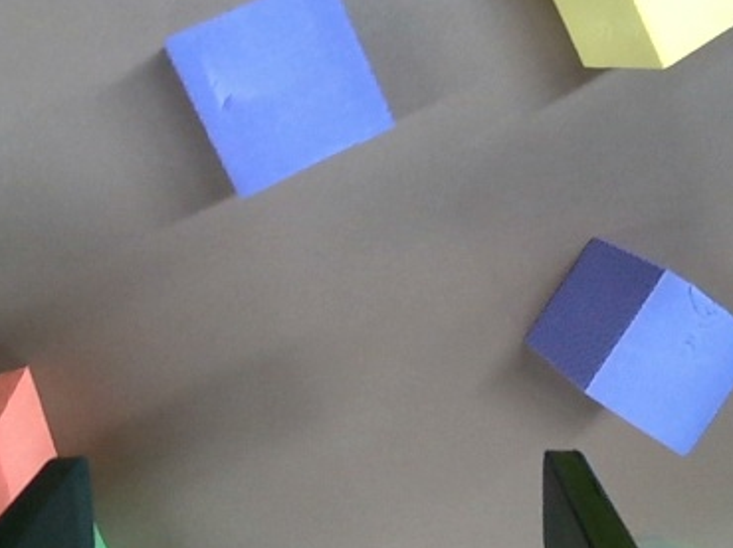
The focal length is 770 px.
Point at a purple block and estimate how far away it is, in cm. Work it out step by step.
Position in the image: (627, 329)
Endpoints: (561, 287), (725, 396)
Size in pixels = sqrt((725 - 561)**2 + (396 - 287)**2) = 197 px
Real size ~ 8.2 cm
Distance from the camera = focal length * real size / size in pixels = 770 * 8.2 / 197 = 32.1 cm
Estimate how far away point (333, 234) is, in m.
0.334
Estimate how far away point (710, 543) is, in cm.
40.5
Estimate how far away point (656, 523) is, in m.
0.395
